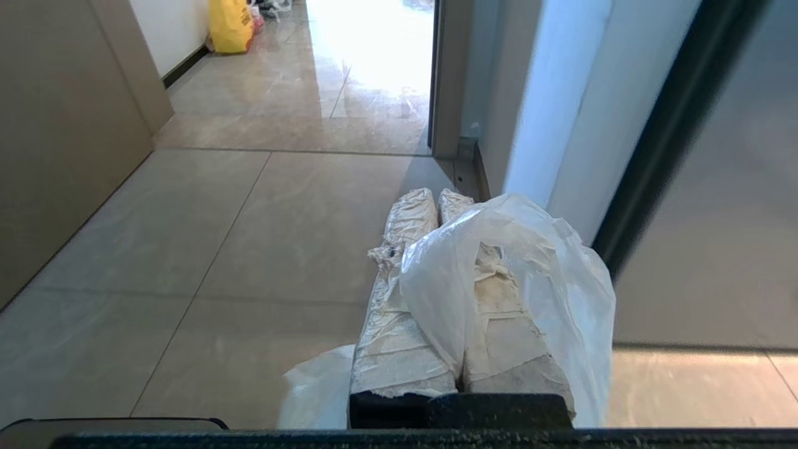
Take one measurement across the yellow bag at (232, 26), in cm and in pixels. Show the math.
Actual span ≈ 20.9 cm
Edges: (209, 26), (252, 26)
Span in the image = 252 − 209 = 43 px
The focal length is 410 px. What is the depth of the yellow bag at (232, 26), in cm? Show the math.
Distance = focal length × actual span / span in the image = 410 × 20.9 / 43 = 199.3 cm
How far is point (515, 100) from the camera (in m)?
0.869
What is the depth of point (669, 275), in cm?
68.1
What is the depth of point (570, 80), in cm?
56.9
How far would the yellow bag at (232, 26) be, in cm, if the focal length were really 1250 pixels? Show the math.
Distance = focal length × actual span / span in the image = 1250 × 20.9 / 43 = 607.6 cm
